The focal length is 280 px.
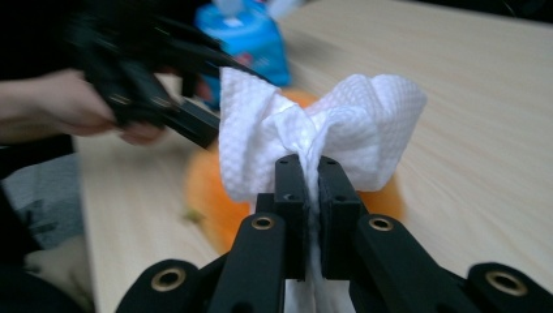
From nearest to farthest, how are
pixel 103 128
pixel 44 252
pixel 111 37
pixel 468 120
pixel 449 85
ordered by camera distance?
pixel 111 37, pixel 103 128, pixel 468 120, pixel 449 85, pixel 44 252

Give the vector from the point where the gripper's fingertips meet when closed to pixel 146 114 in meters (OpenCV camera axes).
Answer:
(-0.087, -0.035, 0.059)

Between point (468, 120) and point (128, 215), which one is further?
point (468, 120)

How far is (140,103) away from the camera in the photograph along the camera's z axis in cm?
17.0

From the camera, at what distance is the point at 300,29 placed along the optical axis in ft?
1.662

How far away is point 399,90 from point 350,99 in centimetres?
2.4

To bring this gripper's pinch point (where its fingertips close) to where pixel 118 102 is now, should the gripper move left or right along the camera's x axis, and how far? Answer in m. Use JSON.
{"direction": "left", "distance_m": 0.101}

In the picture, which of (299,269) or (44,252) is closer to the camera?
(299,269)

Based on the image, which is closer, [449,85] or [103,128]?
[103,128]

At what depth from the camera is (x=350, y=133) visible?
10.2 centimetres

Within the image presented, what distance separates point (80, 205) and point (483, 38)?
1.435 m

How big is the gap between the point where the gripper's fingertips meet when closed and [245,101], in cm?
3.7

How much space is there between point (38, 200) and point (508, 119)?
1.640 m

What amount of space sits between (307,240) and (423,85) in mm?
312

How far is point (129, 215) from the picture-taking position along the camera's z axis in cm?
25.0

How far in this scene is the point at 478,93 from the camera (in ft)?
0.990

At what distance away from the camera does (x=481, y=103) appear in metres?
0.288

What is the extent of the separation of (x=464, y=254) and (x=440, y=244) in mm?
15

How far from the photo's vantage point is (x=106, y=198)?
0.269m

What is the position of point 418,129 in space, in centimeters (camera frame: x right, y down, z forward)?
(13.9, -2.7, 27.5)

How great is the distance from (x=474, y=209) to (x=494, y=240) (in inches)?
1.00

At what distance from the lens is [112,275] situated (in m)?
0.209

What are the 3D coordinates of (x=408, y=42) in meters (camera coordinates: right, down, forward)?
(0.194, -0.168, 0.409)

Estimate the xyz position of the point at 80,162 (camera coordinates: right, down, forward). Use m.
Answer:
(-0.220, 0.005, 0.316)

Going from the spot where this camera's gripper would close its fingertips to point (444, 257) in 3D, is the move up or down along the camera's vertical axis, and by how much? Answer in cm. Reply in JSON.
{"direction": "down", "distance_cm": 5.7}

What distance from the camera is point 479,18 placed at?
1.415ft

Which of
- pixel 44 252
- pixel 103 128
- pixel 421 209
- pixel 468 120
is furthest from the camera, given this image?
pixel 44 252
